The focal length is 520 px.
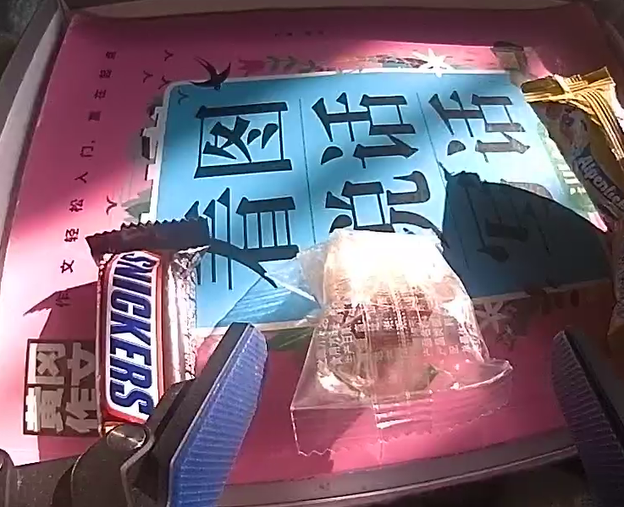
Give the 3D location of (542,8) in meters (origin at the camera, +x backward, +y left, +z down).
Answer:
(-0.244, -0.123, -0.134)

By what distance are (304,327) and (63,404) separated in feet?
0.27

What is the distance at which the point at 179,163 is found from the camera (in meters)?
0.20

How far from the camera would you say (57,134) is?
199 millimetres

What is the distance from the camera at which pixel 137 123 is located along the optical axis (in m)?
0.20

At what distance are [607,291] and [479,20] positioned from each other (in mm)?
157

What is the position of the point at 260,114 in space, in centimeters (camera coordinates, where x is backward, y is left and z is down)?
(-20.8, 2.2, -5.6)

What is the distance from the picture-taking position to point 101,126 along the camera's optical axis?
20.3 cm

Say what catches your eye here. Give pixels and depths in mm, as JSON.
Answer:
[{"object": "shallow grey cardboard box lid", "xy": [2, 125], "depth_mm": 179}, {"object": "pale round cake", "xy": [400, 320], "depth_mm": 128}]

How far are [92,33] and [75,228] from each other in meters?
0.11

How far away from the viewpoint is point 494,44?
0.765ft

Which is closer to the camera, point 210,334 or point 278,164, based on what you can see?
point 210,334

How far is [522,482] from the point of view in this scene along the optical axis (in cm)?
12.0

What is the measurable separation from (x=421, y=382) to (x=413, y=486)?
1.02 inches

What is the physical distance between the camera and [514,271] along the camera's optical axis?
0.17 metres

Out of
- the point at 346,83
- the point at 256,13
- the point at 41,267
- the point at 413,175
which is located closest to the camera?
the point at 41,267

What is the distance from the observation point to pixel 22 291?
0.546 ft
